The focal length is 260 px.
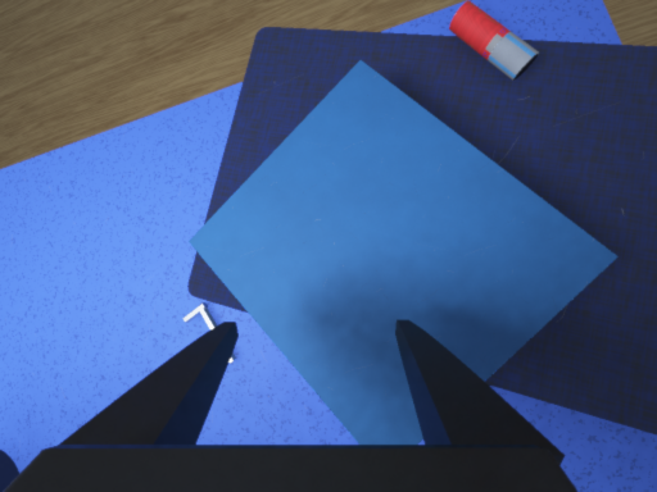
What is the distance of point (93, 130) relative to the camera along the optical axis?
3.819 feet

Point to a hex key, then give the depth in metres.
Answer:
[207,317], 0.236 metres

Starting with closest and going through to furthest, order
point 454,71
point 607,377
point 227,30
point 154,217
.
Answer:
point 607,377
point 454,71
point 154,217
point 227,30

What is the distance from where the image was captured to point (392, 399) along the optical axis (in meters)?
0.161

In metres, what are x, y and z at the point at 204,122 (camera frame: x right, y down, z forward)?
(-0.125, -0.125, 0.267)

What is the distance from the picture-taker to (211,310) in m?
0.243

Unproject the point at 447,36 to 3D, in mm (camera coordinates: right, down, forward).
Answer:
(103, -182, 229)

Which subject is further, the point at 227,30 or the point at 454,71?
the point at 227,30

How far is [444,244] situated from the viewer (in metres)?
0.166

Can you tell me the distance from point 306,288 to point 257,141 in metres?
0.157

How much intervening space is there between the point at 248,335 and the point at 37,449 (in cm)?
24.9

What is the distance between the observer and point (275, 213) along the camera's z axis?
0.189 metres

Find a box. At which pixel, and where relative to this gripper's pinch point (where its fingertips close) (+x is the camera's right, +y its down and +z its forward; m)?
(389, 251), offset (0.046, -0.036, 0.043)

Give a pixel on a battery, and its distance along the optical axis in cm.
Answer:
(493, 40), 20.3 cm

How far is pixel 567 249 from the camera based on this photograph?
6.03 inches

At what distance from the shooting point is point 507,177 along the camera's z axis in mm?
163

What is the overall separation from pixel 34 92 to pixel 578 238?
2.035m

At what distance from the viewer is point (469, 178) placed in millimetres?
167

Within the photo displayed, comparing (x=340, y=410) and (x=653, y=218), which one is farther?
(x=653, y=218)

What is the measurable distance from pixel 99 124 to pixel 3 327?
1.258m
